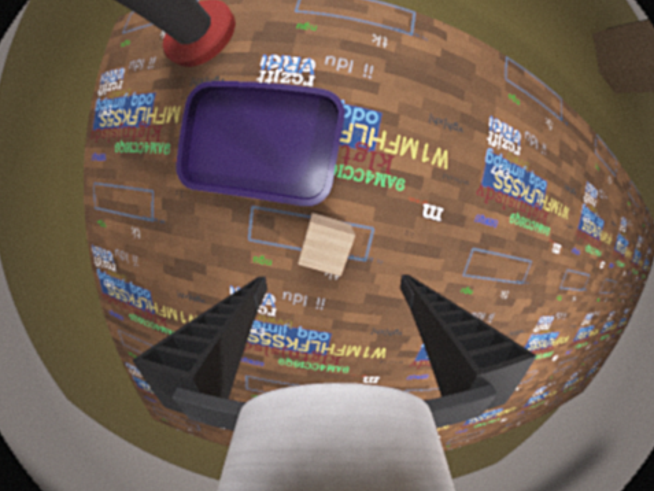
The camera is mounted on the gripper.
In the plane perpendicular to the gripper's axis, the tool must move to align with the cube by 6 millimeters left and 11 millimeters up.
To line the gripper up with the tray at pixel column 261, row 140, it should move 73 millimeters left and 108 millimeters up.
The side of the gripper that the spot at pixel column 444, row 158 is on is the right.
